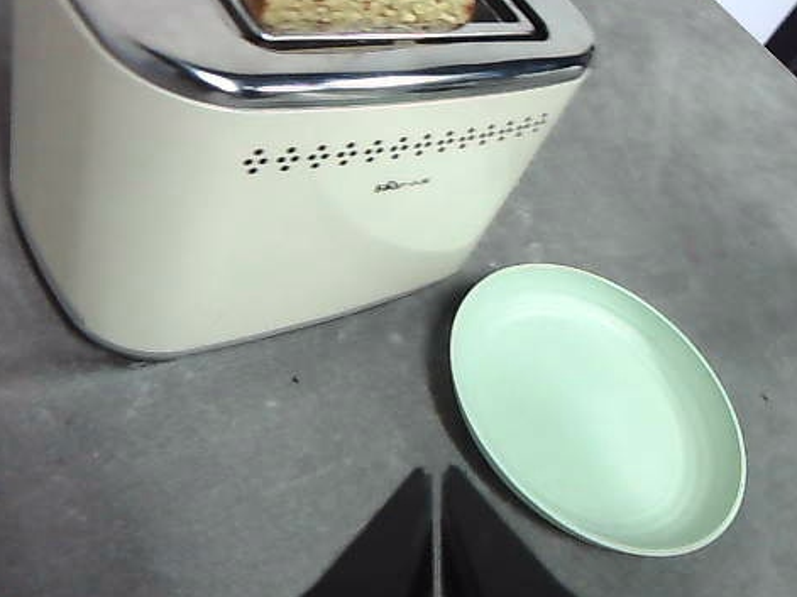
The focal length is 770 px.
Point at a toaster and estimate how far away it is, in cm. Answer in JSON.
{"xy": [227, 180], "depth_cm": 29.0}
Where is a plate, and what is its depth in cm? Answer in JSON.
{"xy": [599, 413], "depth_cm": 48.8}
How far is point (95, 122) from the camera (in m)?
0.277
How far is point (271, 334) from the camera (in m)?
0.411
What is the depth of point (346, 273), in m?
0.394
